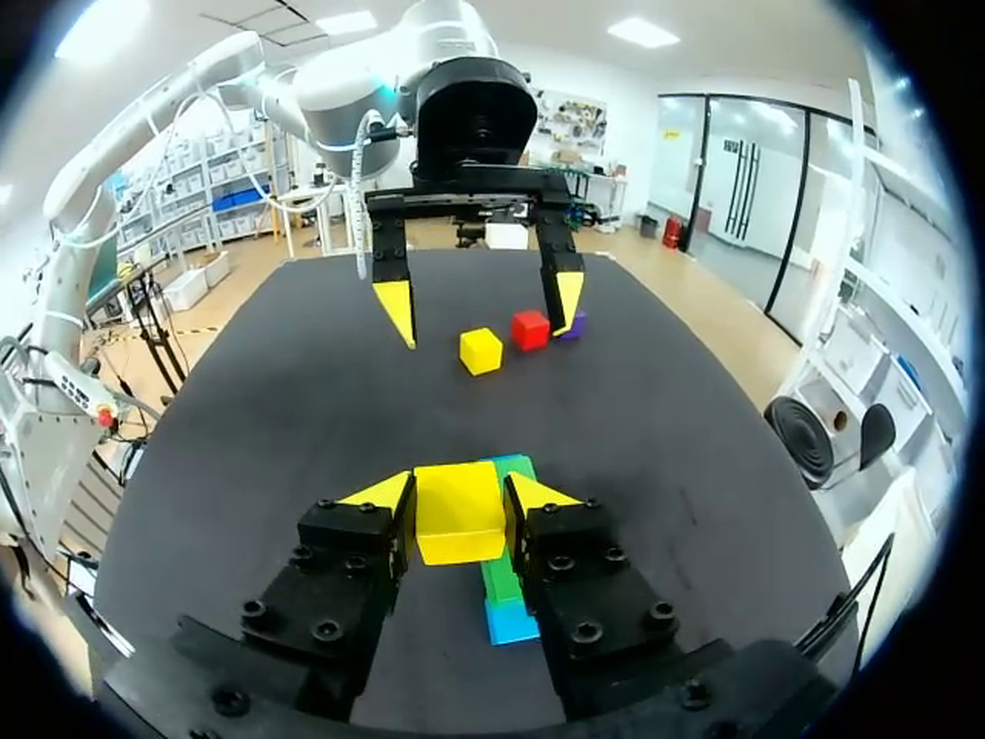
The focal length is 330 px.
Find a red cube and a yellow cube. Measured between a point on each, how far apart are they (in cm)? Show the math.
Red cube: pixel (531, 330), depth ≈ 33.7 cm
Yellow cube: pixel (480, 350), depth ≈ 30.3 cm
Gap across the image ≈ 5.8 cm
Depth gap = 33.7 - 30.3 = 3.4 cm
Total distance = √(gap across the image² + depth gap²) = √(5.8² + 3.4²) = 6.7 cm
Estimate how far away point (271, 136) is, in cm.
274.9
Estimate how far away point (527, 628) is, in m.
0.116
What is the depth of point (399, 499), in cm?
8.6
